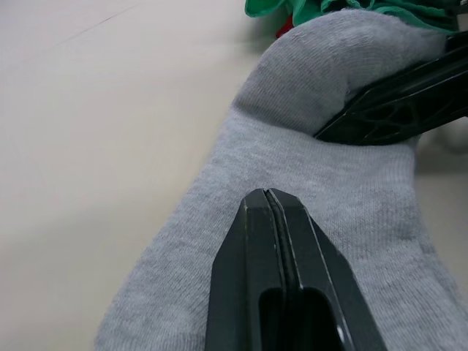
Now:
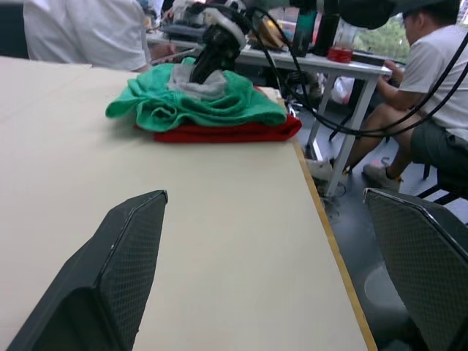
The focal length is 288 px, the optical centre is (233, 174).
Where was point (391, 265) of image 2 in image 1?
on the gripper
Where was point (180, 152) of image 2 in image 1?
hidden
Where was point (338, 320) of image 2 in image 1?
out of view
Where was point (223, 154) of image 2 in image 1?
hidden
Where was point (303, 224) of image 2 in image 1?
out of view
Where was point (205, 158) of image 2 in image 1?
hidden
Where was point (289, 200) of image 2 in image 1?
out of view
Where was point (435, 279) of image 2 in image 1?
on the gripper
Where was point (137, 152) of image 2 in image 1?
hidden
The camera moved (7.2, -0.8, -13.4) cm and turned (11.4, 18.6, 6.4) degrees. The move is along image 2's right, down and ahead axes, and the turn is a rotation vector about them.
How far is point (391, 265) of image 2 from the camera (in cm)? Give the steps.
Same point in image 1: it moves with the camera, so can't triangulate
Depth by eye ~ 8.8 cm
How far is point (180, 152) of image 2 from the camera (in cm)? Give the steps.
Same point in image 1: hidden, so can't triangulate
Depth by eye ~ 35.3 cm
